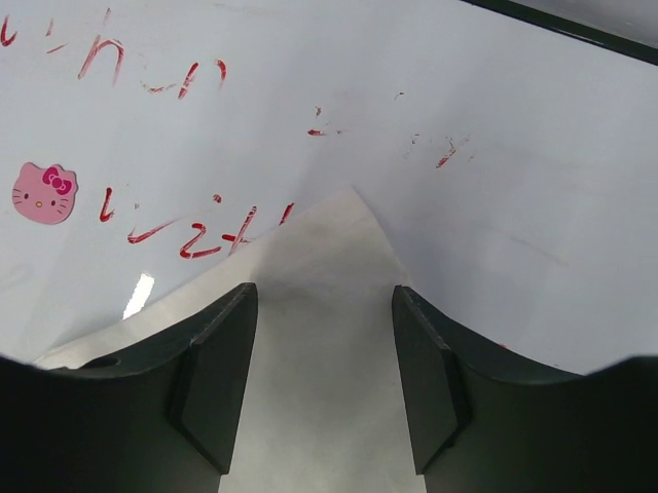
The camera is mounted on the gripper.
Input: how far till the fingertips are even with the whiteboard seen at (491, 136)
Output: Close to 51 mm.
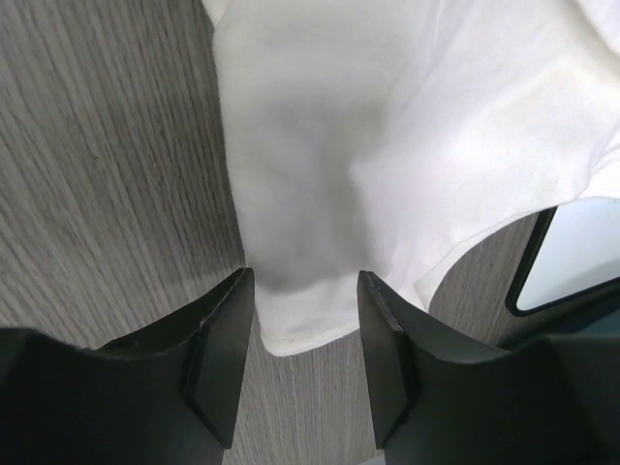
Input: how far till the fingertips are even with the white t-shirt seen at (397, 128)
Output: Close to 38 mm.
